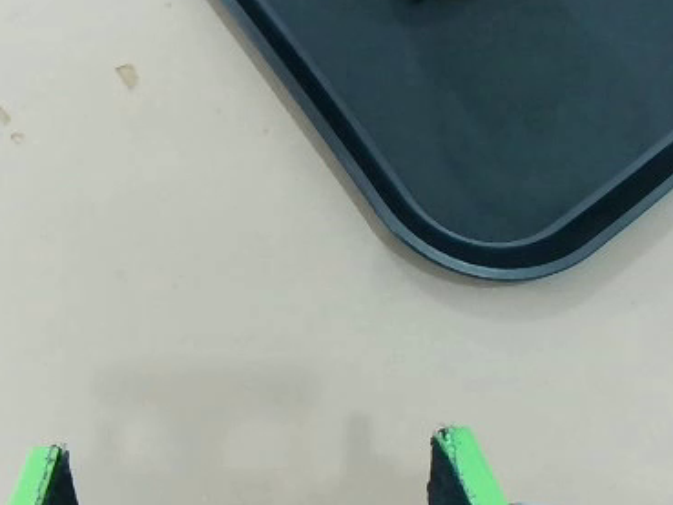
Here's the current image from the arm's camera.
1. distance camera the point at (176,319)
Options: 3 inches | 4 inches | 10 inches | 6 inches
10 inches
2. What depth does the camera see the point at (59,22) at?
Options: 10 inches | 5 inches
10 inches
3. Is the point at (325,460) less than 16 inches out from the lens?
Options: Yes | No
Yes
